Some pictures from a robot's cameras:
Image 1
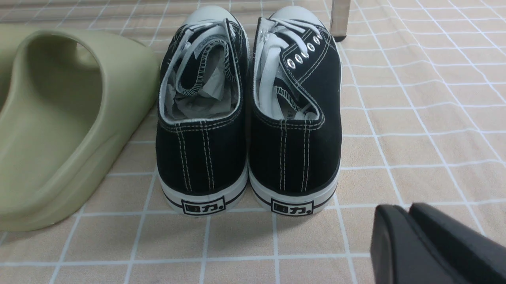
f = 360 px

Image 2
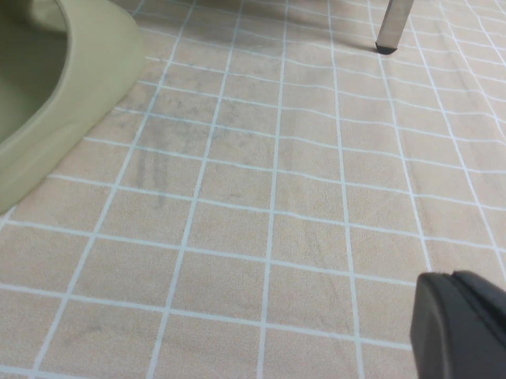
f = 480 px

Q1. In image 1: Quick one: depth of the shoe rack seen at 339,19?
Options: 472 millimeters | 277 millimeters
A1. 472 millimeters

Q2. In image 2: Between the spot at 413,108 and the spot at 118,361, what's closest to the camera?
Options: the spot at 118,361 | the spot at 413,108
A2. the spot at 118,361

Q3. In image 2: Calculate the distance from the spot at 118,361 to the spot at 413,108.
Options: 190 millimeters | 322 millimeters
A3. 322 millimeters

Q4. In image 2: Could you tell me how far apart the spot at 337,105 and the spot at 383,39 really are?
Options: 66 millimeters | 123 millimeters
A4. 123 millimeters

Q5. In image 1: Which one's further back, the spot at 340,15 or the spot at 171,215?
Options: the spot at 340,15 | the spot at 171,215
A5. the spot at 340,15

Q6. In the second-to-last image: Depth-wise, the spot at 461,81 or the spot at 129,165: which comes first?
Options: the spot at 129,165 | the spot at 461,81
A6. the spot at 129,165

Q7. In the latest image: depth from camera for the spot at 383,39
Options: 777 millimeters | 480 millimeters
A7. 480 millimeters

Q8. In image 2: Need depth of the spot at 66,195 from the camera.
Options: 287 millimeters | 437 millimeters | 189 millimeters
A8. 287 millimeters

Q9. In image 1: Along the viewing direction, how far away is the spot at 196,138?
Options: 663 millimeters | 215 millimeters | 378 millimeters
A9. 215 millimeters

